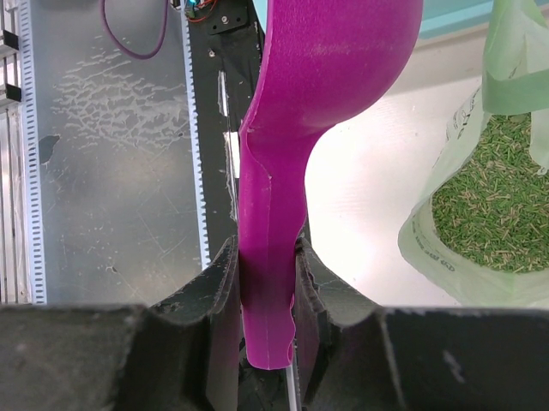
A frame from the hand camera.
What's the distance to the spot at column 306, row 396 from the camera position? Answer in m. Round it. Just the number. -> 0.09
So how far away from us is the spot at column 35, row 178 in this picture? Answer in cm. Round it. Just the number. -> 64
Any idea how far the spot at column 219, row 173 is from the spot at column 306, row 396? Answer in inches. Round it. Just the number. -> 17
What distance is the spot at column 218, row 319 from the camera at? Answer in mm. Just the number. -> 70
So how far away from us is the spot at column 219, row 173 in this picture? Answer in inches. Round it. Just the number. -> 20
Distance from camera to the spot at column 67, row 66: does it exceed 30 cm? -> yes
